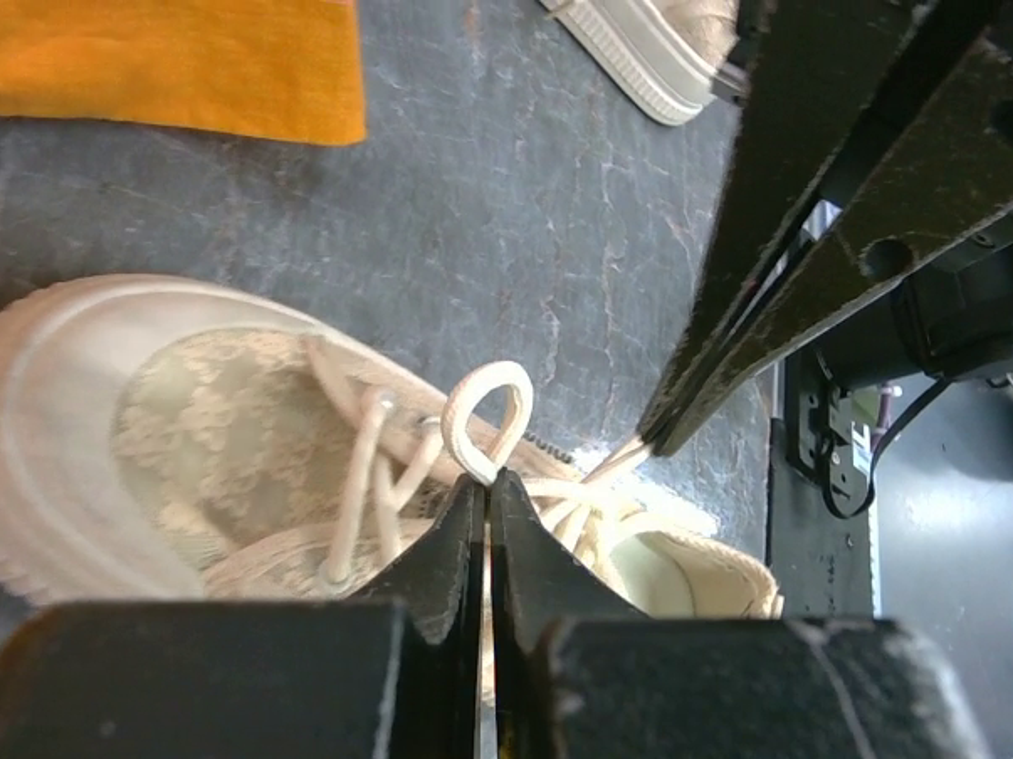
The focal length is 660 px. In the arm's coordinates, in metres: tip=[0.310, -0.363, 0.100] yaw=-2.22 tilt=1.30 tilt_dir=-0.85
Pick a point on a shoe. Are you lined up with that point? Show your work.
Shoe: pixel (664, 49)
Spot straight below the gripper: (417, 512)
Offset right in the image ≈ 0.162 m
Offset up in the image ≈ 0.293 m
Image right, in the arm's axes = (cos(yaw), sin(yaw)) = (cos(-2.22), sin(-2.22)) = (-0.605, -0.797)
Image up, in the arm's axes = (-sin(yaw), cos(yaw)) = (0.797, -0.605)
Move = offset right × image right + offset up × image up = 0.162 × (-0.605, -0.797) + 0.293 × (0.797, -0.605) = (0.136, -0.306) m
Target = tip + move = (0.310, -0.363) + (0.136, -0.306) = (0.446, -0.669) m
Distance to move = √(0.136² + (-0.306)²) = 0.335 m
Lined up (within 0.02 m)? 0.335 ≥ 0.02, so no
